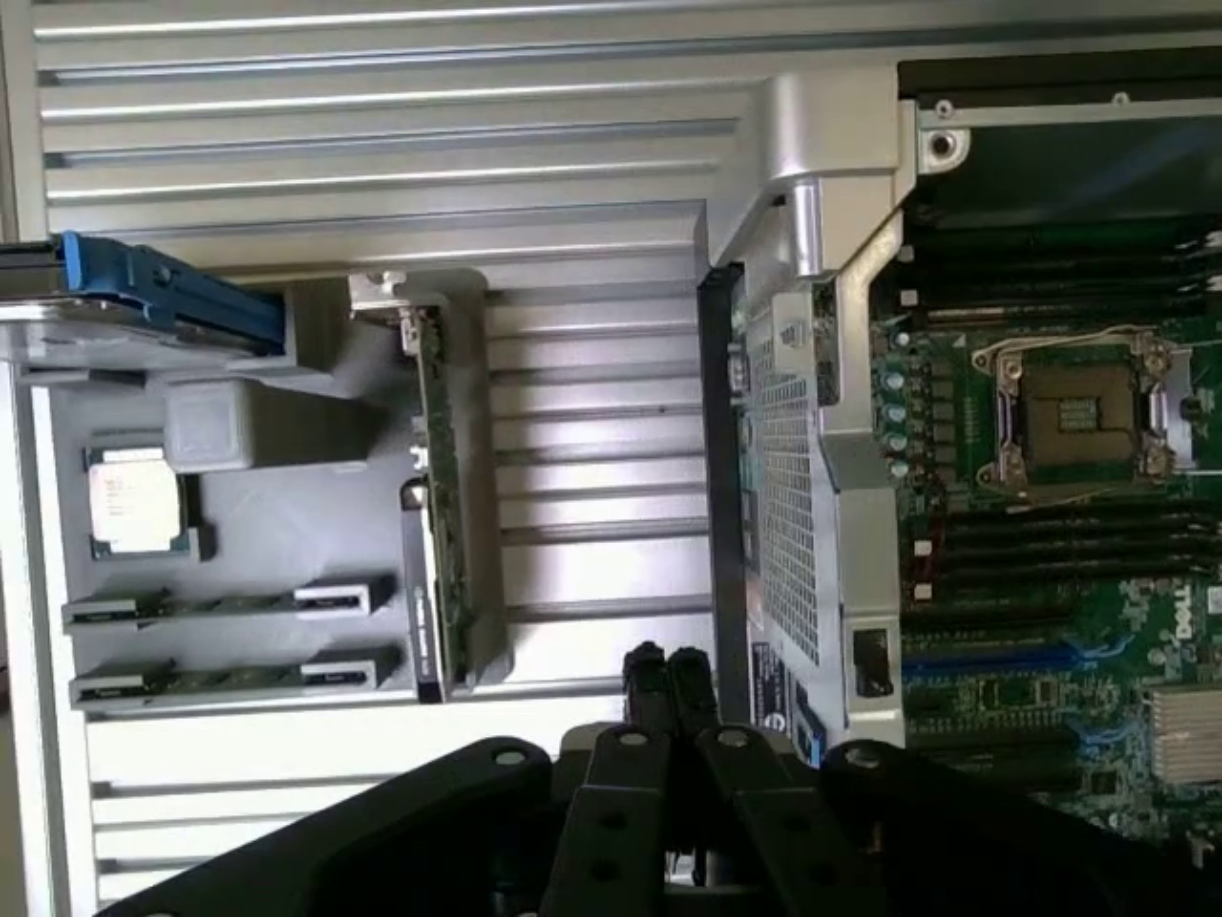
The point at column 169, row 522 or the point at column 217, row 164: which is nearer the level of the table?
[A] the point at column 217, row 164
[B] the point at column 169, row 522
A

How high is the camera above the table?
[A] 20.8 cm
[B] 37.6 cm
B

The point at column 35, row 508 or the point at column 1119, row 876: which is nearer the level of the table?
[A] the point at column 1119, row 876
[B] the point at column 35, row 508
B

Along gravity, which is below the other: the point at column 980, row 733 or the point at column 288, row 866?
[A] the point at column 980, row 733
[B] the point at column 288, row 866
A

